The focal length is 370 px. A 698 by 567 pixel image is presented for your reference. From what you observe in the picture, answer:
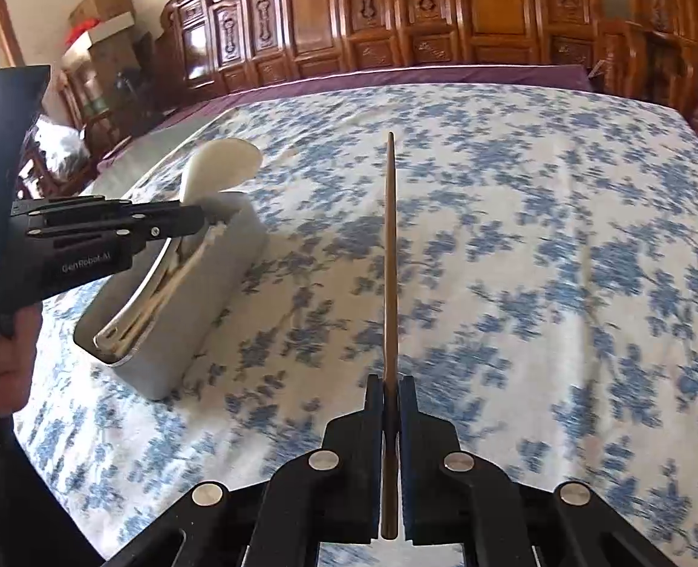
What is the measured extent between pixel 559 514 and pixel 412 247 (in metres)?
0.271

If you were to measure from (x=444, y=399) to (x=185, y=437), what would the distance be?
18.5 centimetres

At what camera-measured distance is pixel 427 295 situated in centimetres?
27.2

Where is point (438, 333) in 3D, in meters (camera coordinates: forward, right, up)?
(0.247, 0.060, -0.034)

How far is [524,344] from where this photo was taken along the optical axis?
0.728 feet

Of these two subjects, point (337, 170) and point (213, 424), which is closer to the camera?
point (213, 424)

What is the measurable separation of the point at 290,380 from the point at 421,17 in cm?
129.1

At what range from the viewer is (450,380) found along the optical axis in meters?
0.220

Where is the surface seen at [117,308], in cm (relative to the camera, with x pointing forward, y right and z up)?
(32.8, -23.8, -2.3)

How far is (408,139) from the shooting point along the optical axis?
46.2 cm

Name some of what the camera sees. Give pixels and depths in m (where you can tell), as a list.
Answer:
- grey box [211, 305]: 0.305 m
- brown chopstick [391, 251]
- table [604, 311]: 0.218 m

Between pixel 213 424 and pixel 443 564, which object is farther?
pixel 213 424

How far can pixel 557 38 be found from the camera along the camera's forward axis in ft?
2.832

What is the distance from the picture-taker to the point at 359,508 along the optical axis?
6.7 centimetres

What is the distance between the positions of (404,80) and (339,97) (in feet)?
1.550

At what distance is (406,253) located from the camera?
309 mm

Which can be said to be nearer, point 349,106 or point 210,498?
point 210,498

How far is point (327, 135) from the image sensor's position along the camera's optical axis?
53.3 cm
